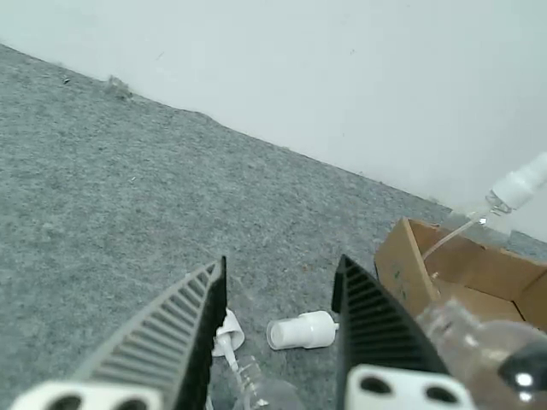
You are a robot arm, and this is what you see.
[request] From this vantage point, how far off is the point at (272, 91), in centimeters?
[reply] 51.5 centimeters
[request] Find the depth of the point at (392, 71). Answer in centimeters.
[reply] 47.8 centimeters
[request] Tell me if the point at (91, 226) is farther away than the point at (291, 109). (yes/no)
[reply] no
